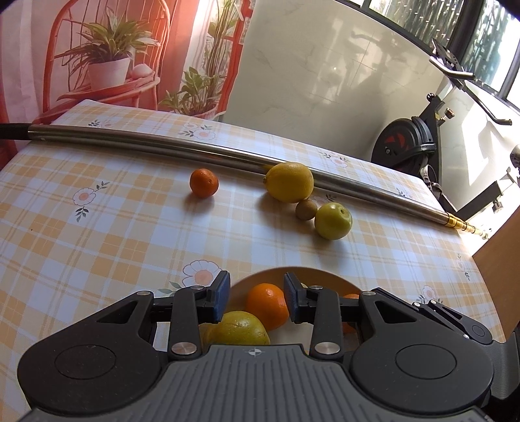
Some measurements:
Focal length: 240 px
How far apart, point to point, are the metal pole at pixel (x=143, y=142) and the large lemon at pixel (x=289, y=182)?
8.3in

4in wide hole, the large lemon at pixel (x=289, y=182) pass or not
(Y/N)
Y

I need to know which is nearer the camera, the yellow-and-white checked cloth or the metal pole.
the yellow-and-white checked cloth

